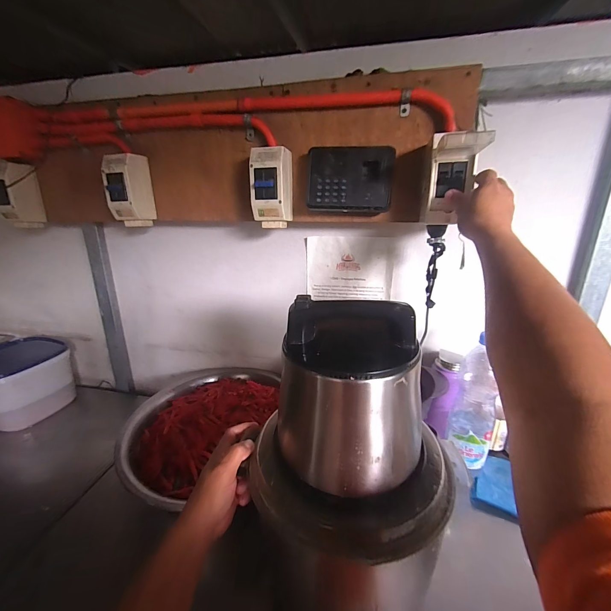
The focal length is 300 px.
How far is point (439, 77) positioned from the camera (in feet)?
1.762

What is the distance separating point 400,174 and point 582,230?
39.2 cm

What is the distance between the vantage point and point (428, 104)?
540 millimetres

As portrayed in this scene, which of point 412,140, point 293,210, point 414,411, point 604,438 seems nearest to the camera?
point 604,438

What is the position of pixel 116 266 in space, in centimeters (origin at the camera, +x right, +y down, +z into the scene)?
(-56.2, -11.7, 88.5)

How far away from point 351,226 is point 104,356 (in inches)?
36.89

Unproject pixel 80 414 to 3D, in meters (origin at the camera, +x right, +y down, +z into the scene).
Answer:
(-0.725, 0.351, 0.954)

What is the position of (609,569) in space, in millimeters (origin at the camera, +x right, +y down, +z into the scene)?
(164, 142, 160)

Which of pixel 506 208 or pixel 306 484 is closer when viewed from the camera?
pixel 306 484

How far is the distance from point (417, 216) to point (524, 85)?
285mm

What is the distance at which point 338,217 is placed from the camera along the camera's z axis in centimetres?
65.2

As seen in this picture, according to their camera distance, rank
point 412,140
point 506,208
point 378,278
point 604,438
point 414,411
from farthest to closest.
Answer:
point 378,278 → point 412,140 → point 506,208 → point 414,411 → point 604,438

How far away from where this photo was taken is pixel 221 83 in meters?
0.668

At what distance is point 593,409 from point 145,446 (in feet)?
2.359

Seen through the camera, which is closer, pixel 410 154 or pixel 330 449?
pixel 330 449

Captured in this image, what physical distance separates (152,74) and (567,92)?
0.865 m

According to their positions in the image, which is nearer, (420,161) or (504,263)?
(504,263)

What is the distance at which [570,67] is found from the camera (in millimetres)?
509

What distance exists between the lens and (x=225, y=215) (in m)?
0.716

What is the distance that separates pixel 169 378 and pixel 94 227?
1.626ft

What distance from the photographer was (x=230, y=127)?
630mm

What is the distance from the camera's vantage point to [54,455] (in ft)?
2.982

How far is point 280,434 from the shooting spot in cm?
35.9
